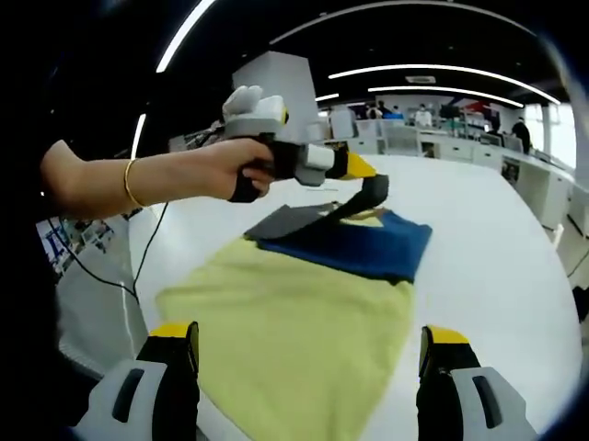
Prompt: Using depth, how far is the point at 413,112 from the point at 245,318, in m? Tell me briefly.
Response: Somewhere around 6.651 m.

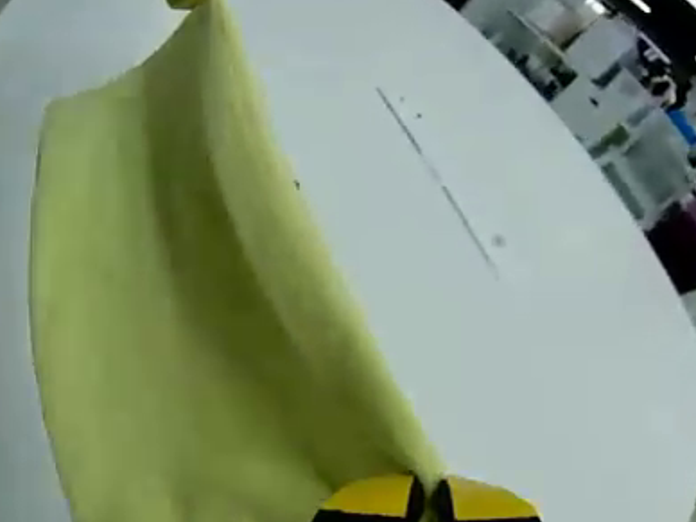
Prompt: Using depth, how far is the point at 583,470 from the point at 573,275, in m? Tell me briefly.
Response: Somewhere around 0.251 m.

